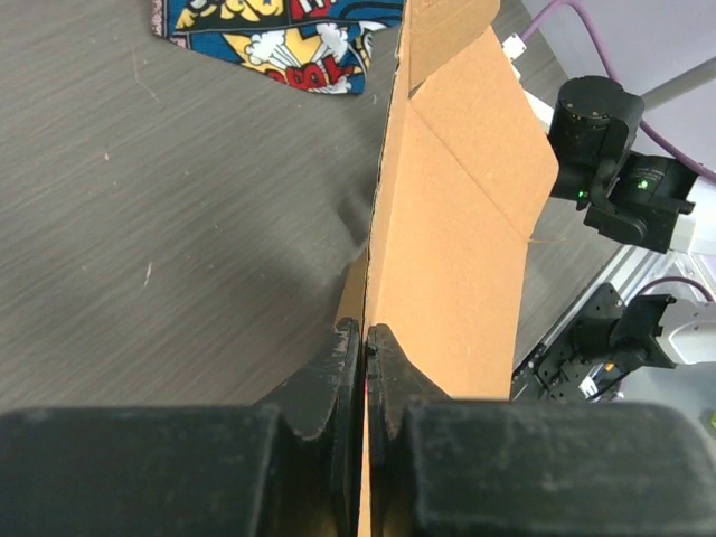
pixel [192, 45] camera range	52.8cm
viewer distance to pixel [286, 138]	56.0cm
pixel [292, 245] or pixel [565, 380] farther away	pixel [565, 380]
